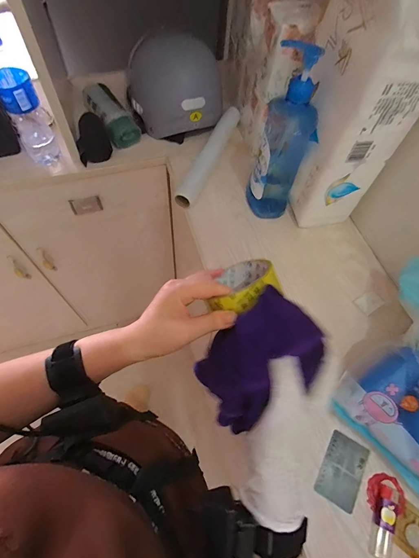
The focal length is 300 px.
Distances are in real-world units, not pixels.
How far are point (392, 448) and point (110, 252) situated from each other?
0.791 m

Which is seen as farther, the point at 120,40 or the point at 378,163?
the point at 120,40

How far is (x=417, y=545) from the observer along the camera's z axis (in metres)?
0.390

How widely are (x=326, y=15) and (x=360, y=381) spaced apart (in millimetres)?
512

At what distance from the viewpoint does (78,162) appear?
66.0 centimetres

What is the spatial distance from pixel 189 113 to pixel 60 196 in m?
0.343

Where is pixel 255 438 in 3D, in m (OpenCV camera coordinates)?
(0.043, 0.150, 0.286)

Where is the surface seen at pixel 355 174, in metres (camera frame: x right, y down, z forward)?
(0.242, -0.173, 0.504)

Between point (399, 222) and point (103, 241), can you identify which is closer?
point (399, 222)

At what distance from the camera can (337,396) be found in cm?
44.2

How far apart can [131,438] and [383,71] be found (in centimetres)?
55.8

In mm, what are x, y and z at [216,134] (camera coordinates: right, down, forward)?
(16, -324, 679)

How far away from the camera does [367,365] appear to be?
17.36 inches

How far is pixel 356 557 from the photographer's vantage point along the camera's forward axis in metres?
0.377

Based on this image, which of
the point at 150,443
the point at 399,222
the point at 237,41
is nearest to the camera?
the point at 150,443

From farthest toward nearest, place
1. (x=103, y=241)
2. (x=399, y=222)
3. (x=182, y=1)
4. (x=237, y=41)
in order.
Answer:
(x=182, y=1), (x=103, y=241), (x=237, y=41), (x=399, y=222)

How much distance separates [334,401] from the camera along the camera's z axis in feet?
1.458

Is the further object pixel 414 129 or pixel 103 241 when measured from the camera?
pixel 103 241

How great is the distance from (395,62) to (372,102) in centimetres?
4.7

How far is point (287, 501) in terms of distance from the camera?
0.274 m

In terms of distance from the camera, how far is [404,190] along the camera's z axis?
1.747ft

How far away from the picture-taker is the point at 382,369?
42.3 centimetres

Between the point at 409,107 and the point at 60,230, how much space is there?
2.531ft
